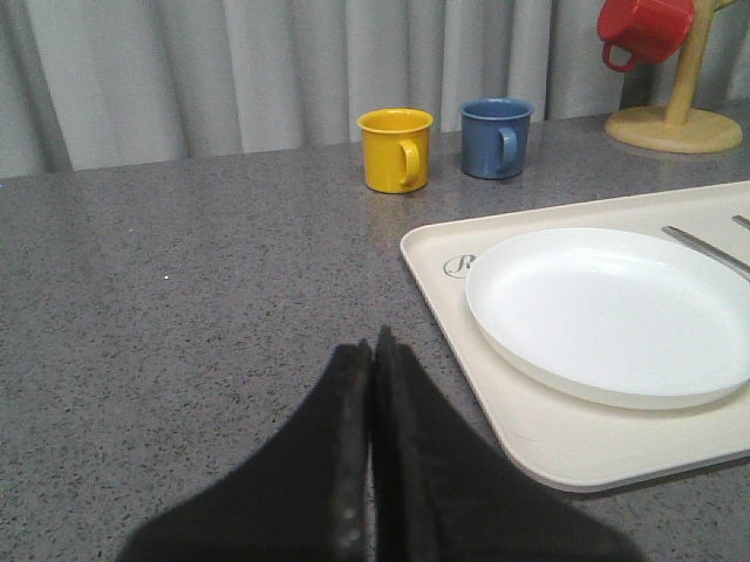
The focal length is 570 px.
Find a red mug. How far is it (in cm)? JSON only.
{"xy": [649, 28], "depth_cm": 61.8}
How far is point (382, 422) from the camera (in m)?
0.097
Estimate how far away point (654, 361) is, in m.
0.346
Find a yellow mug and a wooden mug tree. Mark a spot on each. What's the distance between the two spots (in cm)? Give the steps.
Yellow mug: at (389, 172), depth ≈ 57.8 cm
Wooden mug tree: at (675, 128), depth ≈ 70.1 cm
Gap across the image ≈ 35.6 cm
Depth gap = 70.1 − 57.8 = 12.3 cm
Straight-line distance = √(gap across the image² + depth gap²) = √(35.6² + 12.3²) = 37.7 cm
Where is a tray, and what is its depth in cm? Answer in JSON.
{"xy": [574, 444], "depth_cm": 29.7}
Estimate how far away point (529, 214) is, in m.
0.507
